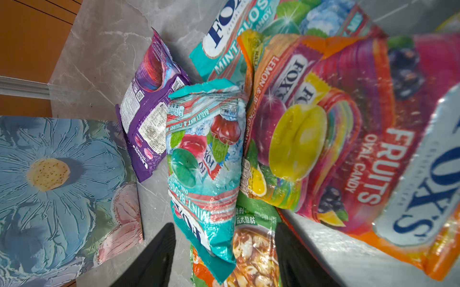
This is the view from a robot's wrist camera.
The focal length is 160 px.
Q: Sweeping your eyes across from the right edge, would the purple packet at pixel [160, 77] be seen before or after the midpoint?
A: After.
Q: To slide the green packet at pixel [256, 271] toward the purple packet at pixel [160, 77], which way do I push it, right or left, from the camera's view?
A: Left.
